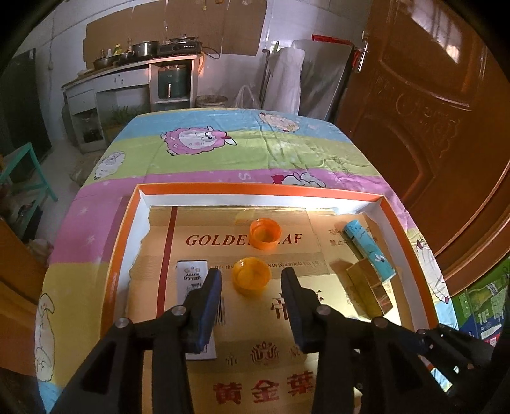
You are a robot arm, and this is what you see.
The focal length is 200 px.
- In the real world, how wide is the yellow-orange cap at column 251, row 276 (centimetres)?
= 3.1
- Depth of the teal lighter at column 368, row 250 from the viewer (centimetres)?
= 18.3
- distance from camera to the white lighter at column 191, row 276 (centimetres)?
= 13.9
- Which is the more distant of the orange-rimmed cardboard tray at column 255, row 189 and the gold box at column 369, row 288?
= orange-rimmed cardboard tray
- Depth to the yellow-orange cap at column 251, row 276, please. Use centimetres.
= 15.3
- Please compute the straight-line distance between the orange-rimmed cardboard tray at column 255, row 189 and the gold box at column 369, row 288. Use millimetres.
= 147
